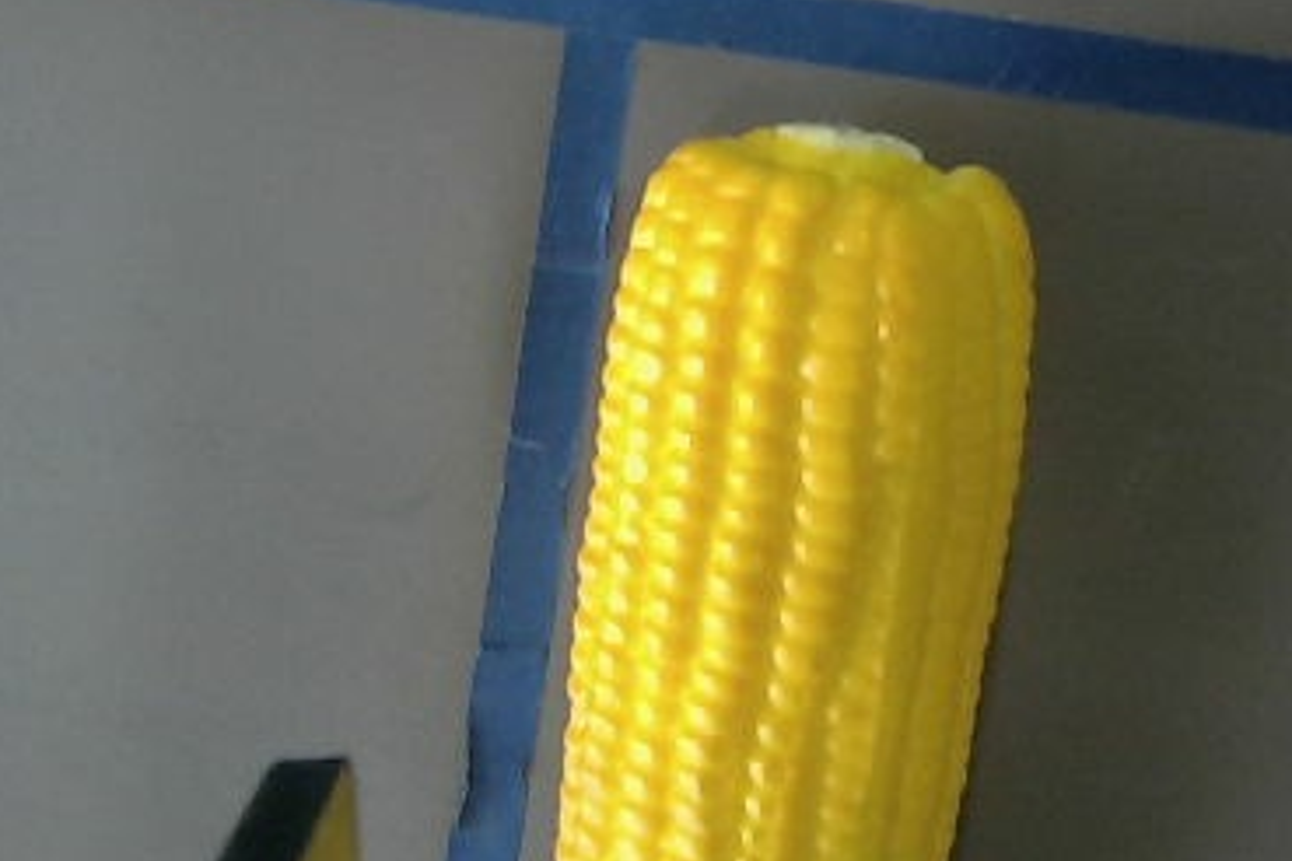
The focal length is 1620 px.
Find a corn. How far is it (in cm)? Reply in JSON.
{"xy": [817, 362], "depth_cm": 18.1}
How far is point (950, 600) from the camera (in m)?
0.19
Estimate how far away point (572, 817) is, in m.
0.20
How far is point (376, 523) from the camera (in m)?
0.23
